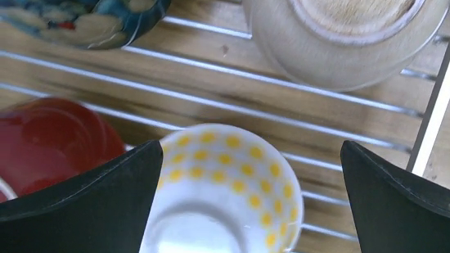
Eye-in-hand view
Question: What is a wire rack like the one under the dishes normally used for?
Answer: It is normally used for holding dishes while they drain and dry.

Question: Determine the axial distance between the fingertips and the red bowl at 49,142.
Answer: 25 millimeters.

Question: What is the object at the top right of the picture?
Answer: It is an upside-down cream-coloured bowl.

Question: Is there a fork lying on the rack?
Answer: No, there is no fork in view on the rack.

